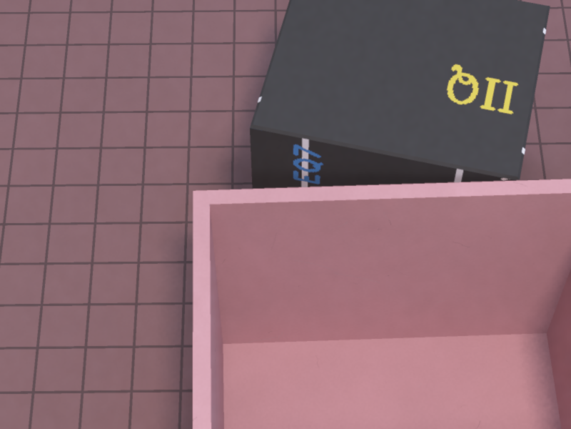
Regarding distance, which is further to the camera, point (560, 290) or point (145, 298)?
point (145, 298)

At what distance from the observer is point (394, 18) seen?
0.40 m

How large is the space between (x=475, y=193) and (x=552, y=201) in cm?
2.2

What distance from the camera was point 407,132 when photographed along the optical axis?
1.239 ft

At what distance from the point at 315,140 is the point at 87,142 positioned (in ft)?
0.42

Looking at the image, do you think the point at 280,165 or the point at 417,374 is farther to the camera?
the point at 417,374

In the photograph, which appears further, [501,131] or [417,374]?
[417,374]

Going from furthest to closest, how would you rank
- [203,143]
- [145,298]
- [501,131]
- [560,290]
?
[203,143] > [145,298] > [560,290] > [501,131]

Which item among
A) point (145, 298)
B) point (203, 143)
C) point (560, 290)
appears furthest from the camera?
point (203, 143)

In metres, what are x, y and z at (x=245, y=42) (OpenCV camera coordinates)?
(-0.015, -0.065, 0.499)

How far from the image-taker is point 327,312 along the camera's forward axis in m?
0.41

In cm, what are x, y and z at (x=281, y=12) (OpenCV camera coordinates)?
(-0.2, -7.8, 50.7)

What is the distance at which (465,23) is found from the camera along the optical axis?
399 millimetres

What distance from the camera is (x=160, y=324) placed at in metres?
0.44

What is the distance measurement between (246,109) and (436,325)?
4.51 inches

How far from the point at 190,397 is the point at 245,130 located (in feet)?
0.35

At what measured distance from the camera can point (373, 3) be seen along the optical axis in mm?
403

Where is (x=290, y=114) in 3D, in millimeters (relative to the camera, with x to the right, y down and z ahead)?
(2, -29, 381)

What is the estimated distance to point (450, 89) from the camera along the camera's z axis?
38.6 cm

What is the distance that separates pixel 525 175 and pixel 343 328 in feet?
0.31

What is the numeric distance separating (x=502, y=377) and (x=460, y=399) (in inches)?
0.63

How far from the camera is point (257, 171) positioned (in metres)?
0.40

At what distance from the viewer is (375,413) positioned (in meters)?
0.42
